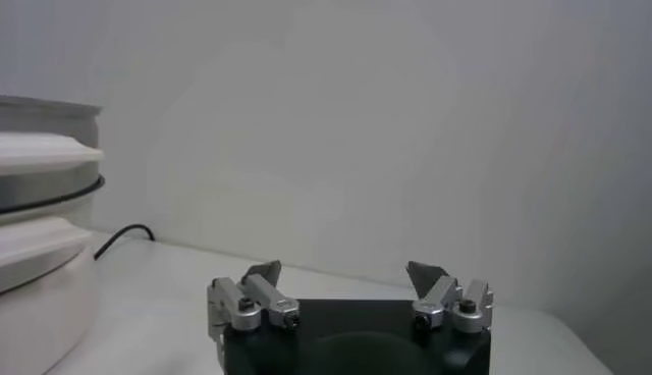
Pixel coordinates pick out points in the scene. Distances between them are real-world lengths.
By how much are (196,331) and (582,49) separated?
56.6 centimetres

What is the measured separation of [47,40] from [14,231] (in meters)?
0.52

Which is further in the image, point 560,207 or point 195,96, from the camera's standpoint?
point 195,96

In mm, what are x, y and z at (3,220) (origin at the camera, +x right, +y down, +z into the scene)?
(-212, 21, 216)

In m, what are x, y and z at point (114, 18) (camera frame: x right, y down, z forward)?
(-0.346, -0.274, 0.532)

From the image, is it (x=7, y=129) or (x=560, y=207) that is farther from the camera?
(x=560, y=207)

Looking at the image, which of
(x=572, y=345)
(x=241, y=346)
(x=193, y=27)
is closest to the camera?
(x=241, y=346)

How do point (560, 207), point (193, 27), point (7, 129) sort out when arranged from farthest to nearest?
point (193, 27), point (560, 207), point (7, 129)

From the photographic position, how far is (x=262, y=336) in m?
0.14

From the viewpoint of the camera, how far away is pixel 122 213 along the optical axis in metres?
0.58

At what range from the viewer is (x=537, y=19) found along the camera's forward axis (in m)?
0.41

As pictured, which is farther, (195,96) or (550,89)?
(195,96)

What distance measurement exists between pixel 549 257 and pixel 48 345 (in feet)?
1.90

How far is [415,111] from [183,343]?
1.292 feet

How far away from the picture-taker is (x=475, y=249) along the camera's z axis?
484 millimetres

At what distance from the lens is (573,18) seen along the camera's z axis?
1.342ft

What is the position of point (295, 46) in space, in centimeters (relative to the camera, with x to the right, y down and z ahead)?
(-4.8, -20.4, 47.7)

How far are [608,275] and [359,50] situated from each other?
0.47 m

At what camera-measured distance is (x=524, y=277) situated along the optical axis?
48.2cm

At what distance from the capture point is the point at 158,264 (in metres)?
0.49

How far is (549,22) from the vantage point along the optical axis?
414mm

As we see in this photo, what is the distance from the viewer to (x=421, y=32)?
440 mm

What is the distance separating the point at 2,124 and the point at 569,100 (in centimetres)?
56.5
